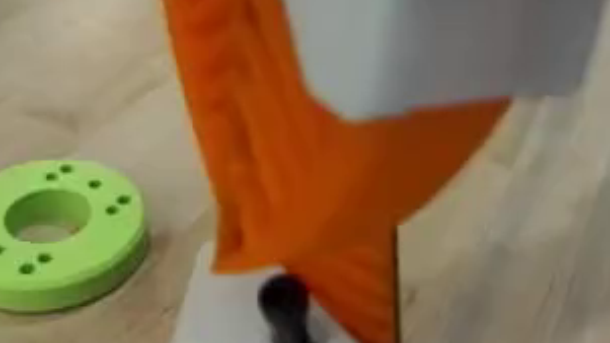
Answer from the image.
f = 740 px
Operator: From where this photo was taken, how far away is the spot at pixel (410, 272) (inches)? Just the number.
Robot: 15.0
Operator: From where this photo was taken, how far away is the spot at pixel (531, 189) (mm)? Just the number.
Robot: 444
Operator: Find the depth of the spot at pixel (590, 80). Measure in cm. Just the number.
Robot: 55.4
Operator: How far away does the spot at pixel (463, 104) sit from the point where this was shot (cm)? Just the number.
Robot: 9.8
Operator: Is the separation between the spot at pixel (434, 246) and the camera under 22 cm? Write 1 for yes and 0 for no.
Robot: 0
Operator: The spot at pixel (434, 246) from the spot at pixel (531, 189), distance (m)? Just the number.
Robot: 0.089
